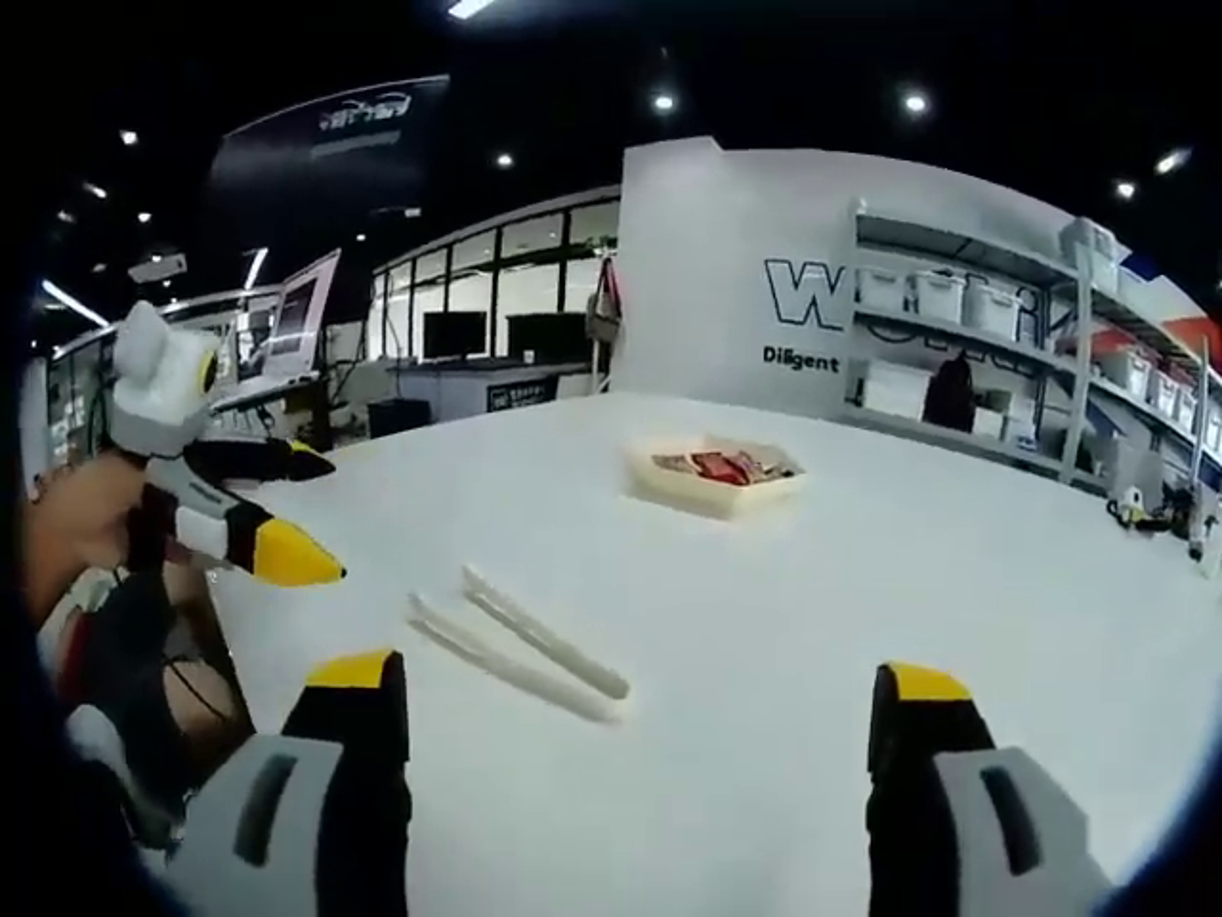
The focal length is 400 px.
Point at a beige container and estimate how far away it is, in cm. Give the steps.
Position in the image: (673, 488)
Endpoints: (629, 463), (797, 490)
Size in pixels = sqrt((797 - 629)^2 + (490 - 463)^2) = 170 px
Actual size: about 19.4 cm
Distance = focal length * actual size / size in pixels = 400 * 19.4 / 170 = 45.6 cm
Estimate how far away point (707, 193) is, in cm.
224.6
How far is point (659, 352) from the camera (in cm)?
277.5
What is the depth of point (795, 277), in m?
2.209
